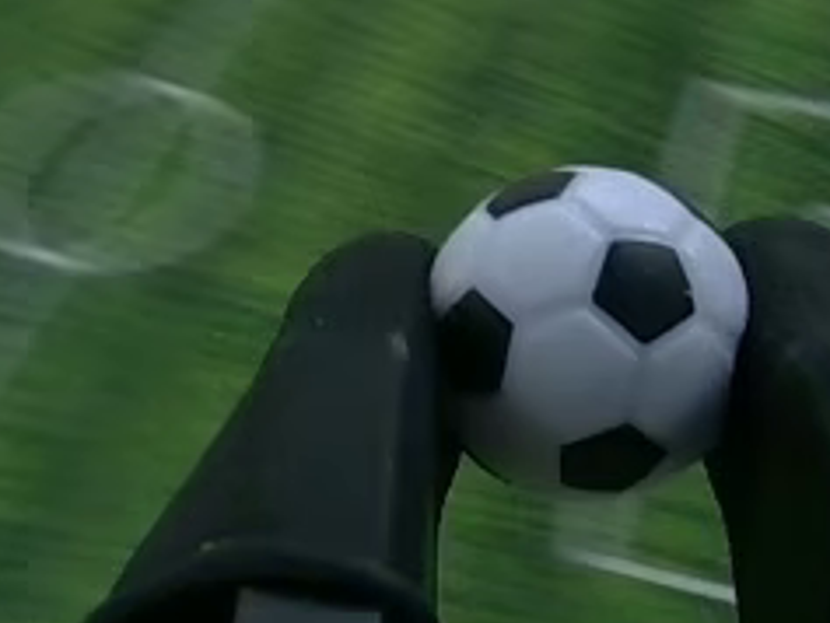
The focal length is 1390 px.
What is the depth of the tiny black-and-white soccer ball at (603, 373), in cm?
9.1
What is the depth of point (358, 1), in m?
0.213
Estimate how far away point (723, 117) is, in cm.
18.7
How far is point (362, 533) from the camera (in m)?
0.064
